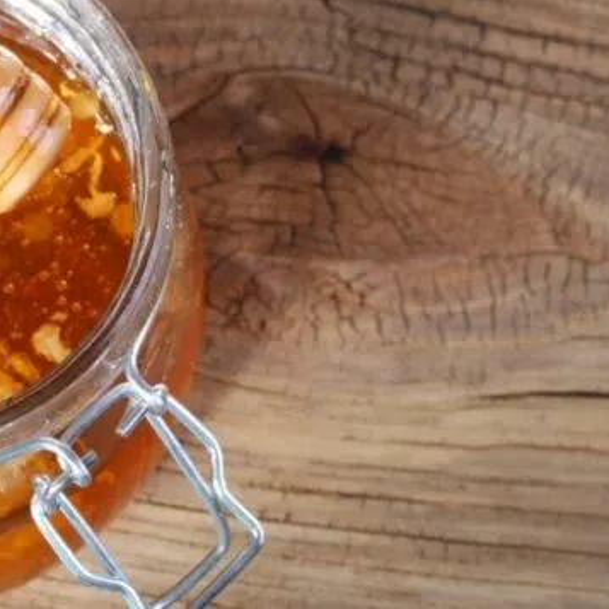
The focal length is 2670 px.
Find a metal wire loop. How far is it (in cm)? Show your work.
Pixel: (205, 488)
Edge pixels: (87, 408), (215, 596)
Span in pixels = √((215 - 87)² + (596 - 408)²) = 227 px
Actual span ≈ 3.4 cm
Depth = focal length · actual span / span in pixels = 2670 · 3.4 / 227 = 40.0 cm
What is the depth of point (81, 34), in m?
0.428
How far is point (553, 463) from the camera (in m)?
0.480
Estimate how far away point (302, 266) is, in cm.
47.9
